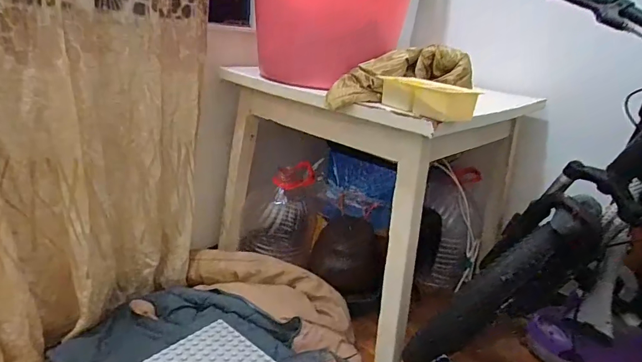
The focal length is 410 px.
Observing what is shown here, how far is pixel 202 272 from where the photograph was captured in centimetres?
119.2

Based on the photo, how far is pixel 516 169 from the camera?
4.159ft

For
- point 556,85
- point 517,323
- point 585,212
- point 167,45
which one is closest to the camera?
point 585,212

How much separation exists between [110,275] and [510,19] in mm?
1256

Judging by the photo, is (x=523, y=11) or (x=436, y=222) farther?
(x=436, y=222)

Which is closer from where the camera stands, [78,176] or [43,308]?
[78,176]

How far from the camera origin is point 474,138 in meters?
1.068

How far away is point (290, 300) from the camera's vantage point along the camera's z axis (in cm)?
111.4

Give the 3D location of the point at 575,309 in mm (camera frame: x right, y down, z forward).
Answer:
(654, 329, 1062)

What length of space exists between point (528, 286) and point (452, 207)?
1.017ft

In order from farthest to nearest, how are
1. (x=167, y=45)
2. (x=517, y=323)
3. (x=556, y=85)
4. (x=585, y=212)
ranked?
(x=517, y=323)
(x=556, y=85)
(x=167, y=45)
(x=585, y=212)

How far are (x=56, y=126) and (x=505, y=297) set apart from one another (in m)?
1.193

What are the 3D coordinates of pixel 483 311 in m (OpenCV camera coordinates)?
(0.490, 0.393, 1.246)

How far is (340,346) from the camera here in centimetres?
103.0

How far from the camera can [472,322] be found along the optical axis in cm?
127.4

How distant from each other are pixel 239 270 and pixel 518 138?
897 millimetres

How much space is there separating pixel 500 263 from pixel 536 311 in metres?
0.158

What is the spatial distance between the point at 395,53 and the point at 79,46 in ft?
2.082

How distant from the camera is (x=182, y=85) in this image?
1008 mm

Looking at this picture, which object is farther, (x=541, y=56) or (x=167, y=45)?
(x=541, y=56)

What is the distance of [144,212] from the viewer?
3.600 ft

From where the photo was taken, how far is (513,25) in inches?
45.15

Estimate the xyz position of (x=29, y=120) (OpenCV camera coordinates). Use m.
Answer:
(-0.563, -0.117, 0.800)
